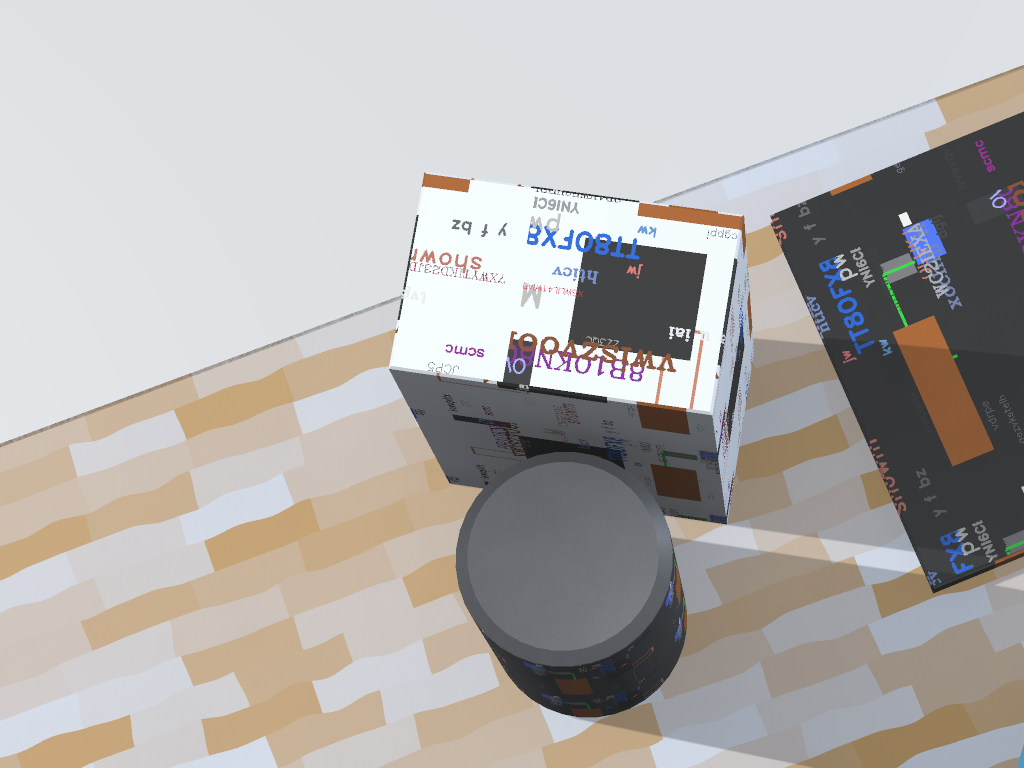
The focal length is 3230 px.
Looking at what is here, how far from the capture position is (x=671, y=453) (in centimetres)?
99.7

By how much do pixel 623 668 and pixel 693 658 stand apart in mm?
88

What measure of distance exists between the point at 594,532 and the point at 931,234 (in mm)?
199

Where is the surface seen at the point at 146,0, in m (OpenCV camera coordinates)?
(-0.208, -0.218, 1.837)

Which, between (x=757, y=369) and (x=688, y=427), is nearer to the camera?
(x=688, y=427)

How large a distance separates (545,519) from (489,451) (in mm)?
70

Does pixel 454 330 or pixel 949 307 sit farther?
pixel 949 307

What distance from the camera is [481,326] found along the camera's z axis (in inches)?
37.33

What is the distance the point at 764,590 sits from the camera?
3.573 ft

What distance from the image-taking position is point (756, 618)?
1.087 metres

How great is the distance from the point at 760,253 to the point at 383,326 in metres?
0.133

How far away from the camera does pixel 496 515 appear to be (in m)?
0.979

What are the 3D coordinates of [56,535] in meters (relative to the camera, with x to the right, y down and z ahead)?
(-0.157, 0.052, 1.116)

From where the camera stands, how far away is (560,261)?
3.119ft

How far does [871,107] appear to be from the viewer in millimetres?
1783

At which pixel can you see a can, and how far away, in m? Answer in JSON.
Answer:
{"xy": [574, 583], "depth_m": 0.971}

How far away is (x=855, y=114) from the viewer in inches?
70.19

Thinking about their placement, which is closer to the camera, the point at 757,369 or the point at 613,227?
the point at 613,227
